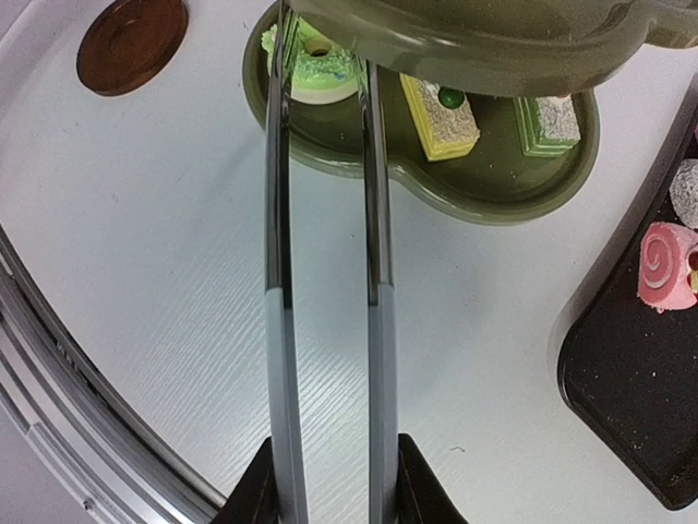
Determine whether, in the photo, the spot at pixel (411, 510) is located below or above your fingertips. below
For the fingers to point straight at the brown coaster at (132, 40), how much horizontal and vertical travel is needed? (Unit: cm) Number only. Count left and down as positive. 17.0, -14.6
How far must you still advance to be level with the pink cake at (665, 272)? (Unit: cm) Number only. 9.6
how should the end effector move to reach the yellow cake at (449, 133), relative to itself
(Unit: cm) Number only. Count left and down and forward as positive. -6.1, -6.6, 14.0
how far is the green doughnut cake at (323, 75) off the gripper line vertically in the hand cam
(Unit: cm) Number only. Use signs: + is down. -9.7
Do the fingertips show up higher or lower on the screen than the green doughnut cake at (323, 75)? lower
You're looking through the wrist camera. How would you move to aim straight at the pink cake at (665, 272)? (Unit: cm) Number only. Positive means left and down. -21.3, -0.2
